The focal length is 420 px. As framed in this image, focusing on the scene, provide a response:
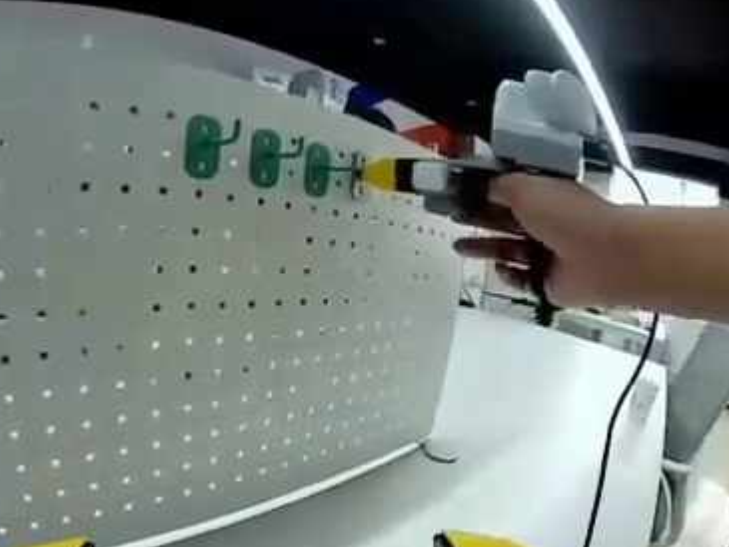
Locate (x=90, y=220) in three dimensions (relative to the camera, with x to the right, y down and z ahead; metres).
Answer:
(-0.158, -0.038, 0.212)

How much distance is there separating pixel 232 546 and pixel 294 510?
0.085 meters

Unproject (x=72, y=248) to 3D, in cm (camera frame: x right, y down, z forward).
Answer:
(-16.7, -2.1, 20.5)

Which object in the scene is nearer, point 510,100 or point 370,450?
point 510,100

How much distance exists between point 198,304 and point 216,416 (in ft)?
0.306

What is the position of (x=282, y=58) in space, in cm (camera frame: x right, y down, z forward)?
(-56.7, -181.3, 317.4)

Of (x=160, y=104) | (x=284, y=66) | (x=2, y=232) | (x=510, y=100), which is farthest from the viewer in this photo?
(x=284, y=66)

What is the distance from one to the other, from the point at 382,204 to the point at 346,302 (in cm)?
10.1

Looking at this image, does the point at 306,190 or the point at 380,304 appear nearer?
the point at 306,190

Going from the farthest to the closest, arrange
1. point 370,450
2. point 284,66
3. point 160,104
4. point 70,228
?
point 284,66 → point 370,450 → point 160,104 → point 70,228

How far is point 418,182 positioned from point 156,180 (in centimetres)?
18.5

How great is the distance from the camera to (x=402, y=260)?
44.4 centimetres

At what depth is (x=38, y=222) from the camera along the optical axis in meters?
0.187

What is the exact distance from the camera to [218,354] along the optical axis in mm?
294

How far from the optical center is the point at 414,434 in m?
0.535

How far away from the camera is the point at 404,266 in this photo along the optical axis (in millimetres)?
449

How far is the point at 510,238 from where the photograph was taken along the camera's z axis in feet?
1.106

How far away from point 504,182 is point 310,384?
238mm

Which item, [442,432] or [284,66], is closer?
[442,432]

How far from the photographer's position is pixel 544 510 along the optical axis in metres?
0.418

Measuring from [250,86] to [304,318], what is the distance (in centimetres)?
19.3

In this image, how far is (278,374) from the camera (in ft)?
1.116

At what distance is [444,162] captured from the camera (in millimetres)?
301
